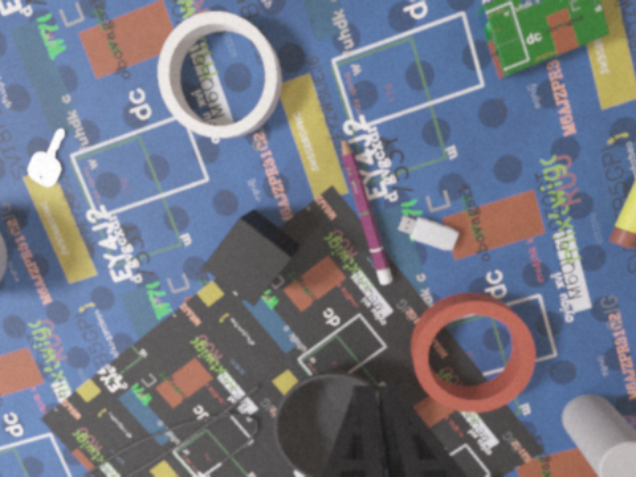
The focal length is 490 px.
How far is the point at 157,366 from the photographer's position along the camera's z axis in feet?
1.491

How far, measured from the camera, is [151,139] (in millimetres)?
415

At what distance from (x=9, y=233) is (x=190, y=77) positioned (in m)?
0.217

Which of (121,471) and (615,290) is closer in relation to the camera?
(615,290)

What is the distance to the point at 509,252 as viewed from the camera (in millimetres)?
405

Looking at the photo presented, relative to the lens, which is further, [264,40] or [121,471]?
[121,471]

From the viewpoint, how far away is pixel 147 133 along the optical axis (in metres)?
0.414

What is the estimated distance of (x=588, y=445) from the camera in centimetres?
37.7

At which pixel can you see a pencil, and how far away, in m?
(366, 213), 0.400 m

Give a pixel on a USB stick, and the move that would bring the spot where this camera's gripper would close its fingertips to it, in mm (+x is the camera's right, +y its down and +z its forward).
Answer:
[429,232], offset (77, -48, 270)

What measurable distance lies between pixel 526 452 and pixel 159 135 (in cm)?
42.8

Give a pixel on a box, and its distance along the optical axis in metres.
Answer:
(538, 29), 0.352 metres

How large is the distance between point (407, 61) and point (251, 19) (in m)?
0.129

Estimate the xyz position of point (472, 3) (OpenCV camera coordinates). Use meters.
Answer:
(0.118, -0.180, 0.372)

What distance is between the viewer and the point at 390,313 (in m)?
0.424

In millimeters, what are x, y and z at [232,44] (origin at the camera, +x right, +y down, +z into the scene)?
(-69, -156, 394)

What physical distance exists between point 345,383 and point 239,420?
0.355 feet

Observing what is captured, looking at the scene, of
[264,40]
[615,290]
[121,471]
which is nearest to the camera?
[264,40]

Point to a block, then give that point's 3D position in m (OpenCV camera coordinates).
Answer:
(252, 256), at (-0.050, 0.014, 0.373)

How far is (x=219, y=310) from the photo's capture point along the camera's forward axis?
438 mm

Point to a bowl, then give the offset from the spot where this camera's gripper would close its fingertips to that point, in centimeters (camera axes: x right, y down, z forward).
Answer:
[313, 419], offset (-2.0, 12.2, 31.7)

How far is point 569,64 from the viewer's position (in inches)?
14.70
